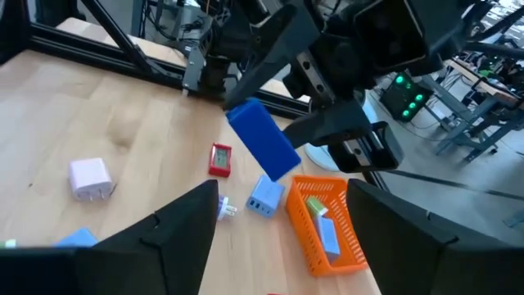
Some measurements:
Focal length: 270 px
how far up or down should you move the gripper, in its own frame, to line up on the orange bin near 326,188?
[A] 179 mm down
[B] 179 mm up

[A] 179 mm down

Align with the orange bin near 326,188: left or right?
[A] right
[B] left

[A] right

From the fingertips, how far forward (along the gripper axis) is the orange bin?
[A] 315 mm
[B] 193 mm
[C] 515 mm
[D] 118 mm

[A] 315 mm

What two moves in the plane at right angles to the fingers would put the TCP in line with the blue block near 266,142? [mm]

8 mm left, then 16 mm up.

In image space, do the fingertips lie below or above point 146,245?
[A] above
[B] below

[A] above

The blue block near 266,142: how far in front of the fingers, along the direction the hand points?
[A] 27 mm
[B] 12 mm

[B] 12 mm

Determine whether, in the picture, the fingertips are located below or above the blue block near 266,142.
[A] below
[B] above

[A] below

